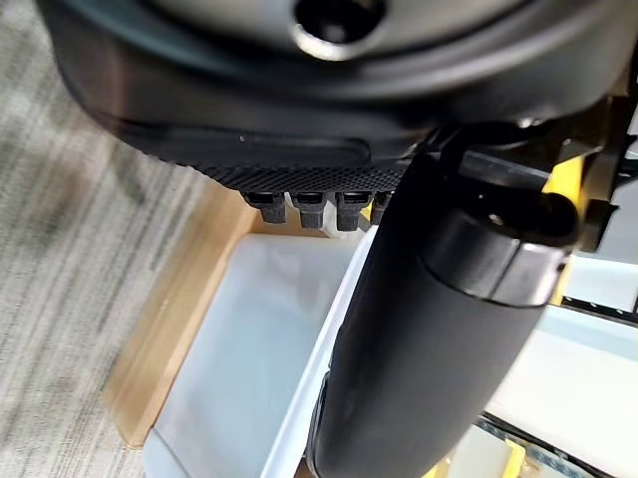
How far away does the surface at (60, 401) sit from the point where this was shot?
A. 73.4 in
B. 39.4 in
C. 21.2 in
C

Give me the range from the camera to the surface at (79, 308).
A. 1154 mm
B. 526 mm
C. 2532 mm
B

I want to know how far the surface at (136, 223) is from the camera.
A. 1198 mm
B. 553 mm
B

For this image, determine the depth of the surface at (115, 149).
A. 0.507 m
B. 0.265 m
A

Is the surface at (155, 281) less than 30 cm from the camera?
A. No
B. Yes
A

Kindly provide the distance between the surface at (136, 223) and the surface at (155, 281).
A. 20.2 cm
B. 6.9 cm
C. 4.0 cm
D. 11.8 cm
D

